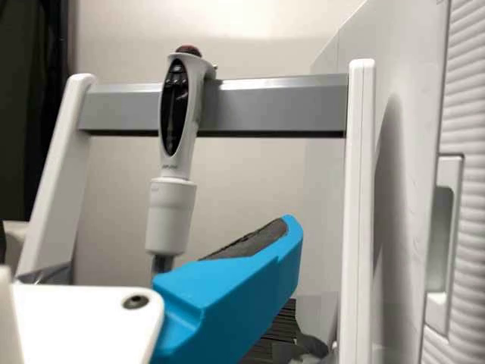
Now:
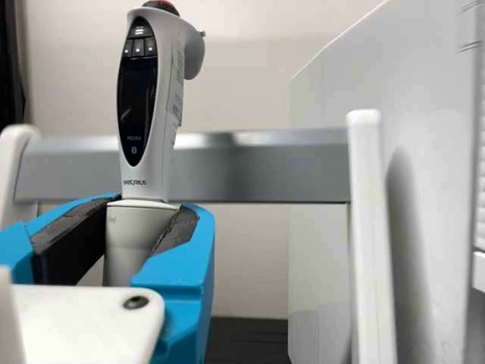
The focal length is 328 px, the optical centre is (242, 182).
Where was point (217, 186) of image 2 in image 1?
[238, 120]
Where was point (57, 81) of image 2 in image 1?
[101, 71]
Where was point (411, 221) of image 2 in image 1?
[398, 153]
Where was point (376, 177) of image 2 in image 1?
[368, 110]
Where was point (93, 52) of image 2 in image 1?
[135, 46]
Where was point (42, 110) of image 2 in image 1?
hidden
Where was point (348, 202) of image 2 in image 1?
[344, 134]
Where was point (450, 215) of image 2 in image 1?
[425, 137]
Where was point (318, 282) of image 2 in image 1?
[324, 237]
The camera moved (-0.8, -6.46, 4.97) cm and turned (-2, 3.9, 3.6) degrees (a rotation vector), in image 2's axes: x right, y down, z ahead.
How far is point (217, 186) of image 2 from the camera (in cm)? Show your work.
In image 1: (238, 120)
Lens distortion: small
Corrected for the turn = (238, 120) rotated by (2, -3.9, -3.6) degrees = (211, 109)
Disparity in y = 109 - 186 = -77 px
Pixels from centre = 109 - 182 = -73 px
Depth = (focal length * move down - pixels from centre * move ahead) / disparity = (328 * (-6.46) - (-73) * 4.97) / (-77) = (-2118.88 - (-362.81)) / (-77) = -1756.07 / (-77) = 22.8 cm
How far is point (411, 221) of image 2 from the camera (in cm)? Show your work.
In image 1: (398, 153)
Lens distortion: small
Corrected for the turn = (398, 153) rotated by (2, -3.9, -3.6) degrees = (370, 134)
Disparity in y = 134 - 221 = -87 px
Pixels from centre = 134 - 182 = -48 px
Depth = (focal length * move down - pixels from centre * move ahead) / disparity = (328 * (-6.46) - (-48) * 4.97) / (-87) = (-2118.88 - (-238.56)) / (-87) = -1880.32 / (-87) = 21.6 cm
